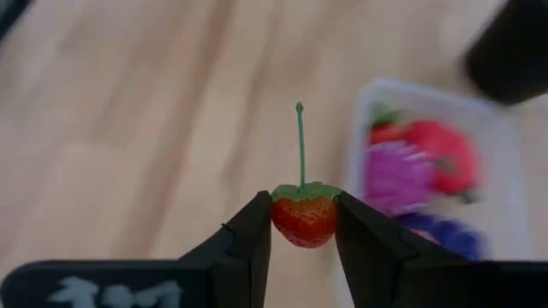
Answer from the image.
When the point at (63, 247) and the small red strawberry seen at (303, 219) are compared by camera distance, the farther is the point at (63, 247).
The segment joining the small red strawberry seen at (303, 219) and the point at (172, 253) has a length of 14.0 centimetres.
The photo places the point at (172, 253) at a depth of 19.7 centimetres.
